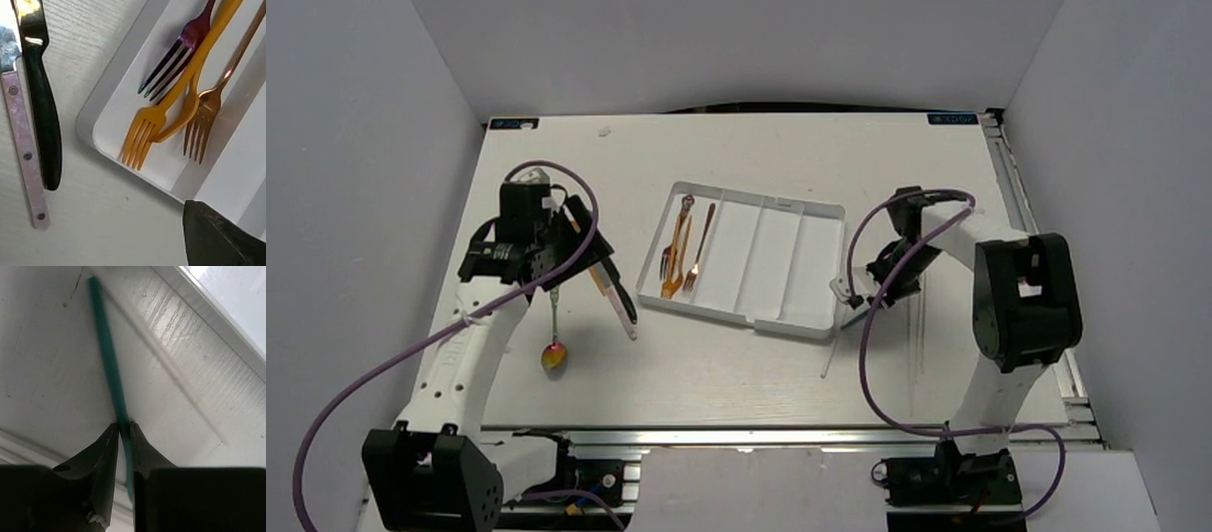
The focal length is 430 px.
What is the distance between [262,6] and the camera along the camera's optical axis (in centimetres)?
35.8

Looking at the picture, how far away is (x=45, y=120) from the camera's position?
29.5 cm

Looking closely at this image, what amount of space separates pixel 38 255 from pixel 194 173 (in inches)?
5.37

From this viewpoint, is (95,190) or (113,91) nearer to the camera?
(113,91)

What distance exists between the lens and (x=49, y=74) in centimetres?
29.8

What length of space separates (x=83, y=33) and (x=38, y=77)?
0.147ft

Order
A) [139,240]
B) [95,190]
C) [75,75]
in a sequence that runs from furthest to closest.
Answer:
1. [139,240]
2. [95,190]
3. [75,75]

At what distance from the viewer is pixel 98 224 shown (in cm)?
33.4

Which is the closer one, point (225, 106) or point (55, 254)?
point (55, 254)

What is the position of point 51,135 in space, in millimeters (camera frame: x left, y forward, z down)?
(57, 298, 2)

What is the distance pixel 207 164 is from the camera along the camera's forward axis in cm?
33.8

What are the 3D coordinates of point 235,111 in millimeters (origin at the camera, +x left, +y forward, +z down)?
(-80, 346, -16)

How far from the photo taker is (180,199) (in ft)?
1.048

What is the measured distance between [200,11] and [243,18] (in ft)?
0.134

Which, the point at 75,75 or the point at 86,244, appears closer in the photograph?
the point at 75,75

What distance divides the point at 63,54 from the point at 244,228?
0.219 metres

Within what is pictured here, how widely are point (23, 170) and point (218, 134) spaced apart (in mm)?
153

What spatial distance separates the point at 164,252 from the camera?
1.200ft

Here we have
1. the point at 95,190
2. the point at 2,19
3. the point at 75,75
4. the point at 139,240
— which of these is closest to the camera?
the point at 2,19

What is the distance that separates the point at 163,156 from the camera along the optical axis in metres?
0.345

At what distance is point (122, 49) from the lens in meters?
0.310

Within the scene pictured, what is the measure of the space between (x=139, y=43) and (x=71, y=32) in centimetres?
4.9

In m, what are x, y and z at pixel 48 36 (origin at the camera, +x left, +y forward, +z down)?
(0.057, 0.293, -0.065)
